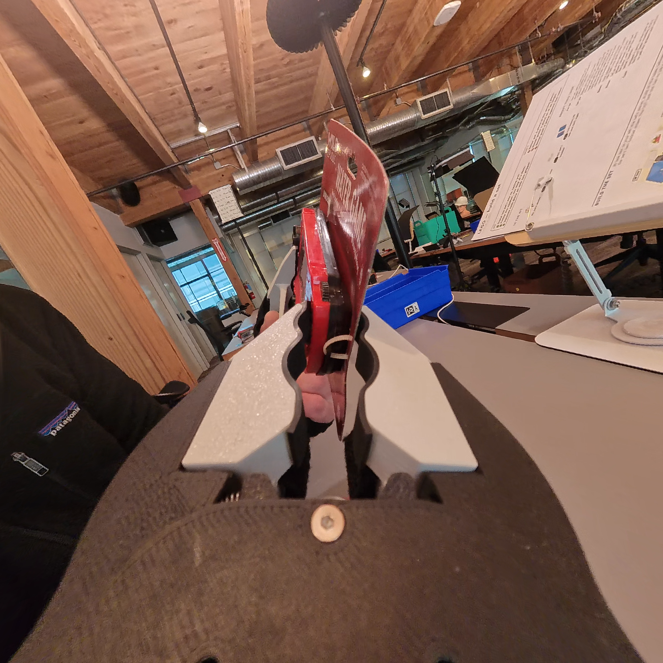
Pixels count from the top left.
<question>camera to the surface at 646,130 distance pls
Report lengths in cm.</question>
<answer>Estimated at 31.1 centimeters.</answer>
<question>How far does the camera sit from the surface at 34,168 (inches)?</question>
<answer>I'd estimate 26.5 inches.</answer>
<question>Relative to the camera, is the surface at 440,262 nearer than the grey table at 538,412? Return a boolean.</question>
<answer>False</answer>
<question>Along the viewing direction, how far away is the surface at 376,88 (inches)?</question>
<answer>187.4 inches, roughly.</answer>
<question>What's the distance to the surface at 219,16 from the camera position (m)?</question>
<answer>The camera is 2.617 meters from the surface at 219,16.</answer>
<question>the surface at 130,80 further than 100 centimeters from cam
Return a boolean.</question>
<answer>True</answer>
